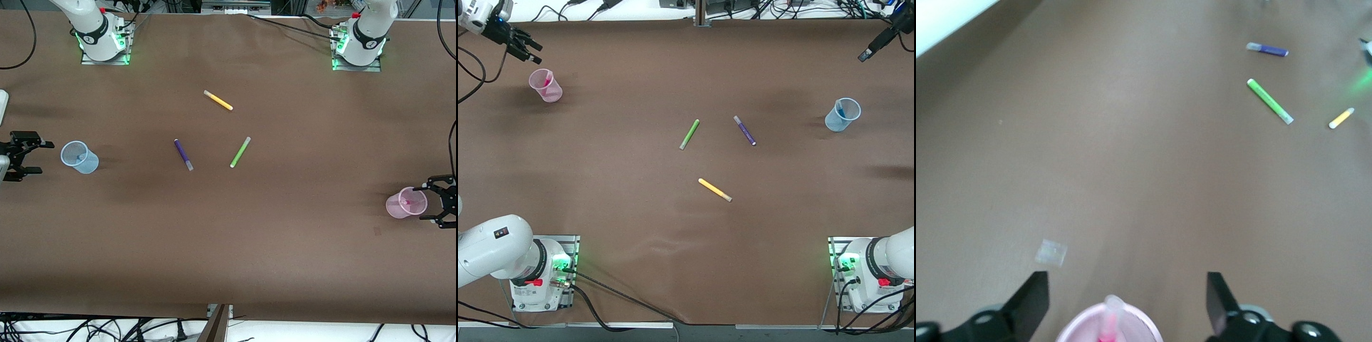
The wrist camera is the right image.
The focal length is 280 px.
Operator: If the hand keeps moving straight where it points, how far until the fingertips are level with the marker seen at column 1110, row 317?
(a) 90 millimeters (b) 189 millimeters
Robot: (a) 90 millimeters
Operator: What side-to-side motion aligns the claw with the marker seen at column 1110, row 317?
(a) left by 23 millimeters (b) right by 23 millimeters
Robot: (a) left by 23 millimeters
